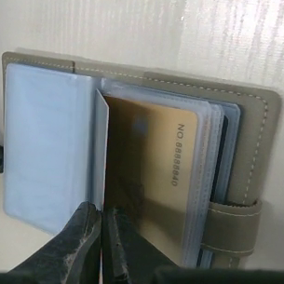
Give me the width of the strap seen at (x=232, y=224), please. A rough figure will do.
Approx. 20 millimetres.

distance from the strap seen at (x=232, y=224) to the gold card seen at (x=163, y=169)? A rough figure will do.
Approx. 37 millimetres.

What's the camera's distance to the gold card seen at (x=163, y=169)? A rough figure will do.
Approx. 153 millimetres.

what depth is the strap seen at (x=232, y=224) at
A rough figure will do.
Approx. 152 millimetres.

